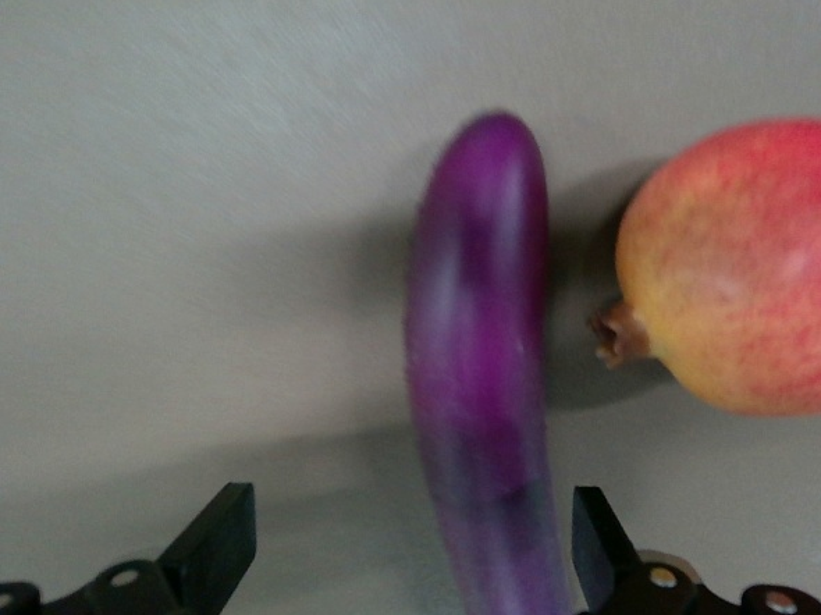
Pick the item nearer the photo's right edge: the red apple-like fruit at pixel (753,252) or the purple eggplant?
The red apple-like fruit.
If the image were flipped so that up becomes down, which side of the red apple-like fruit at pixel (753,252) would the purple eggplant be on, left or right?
Left.
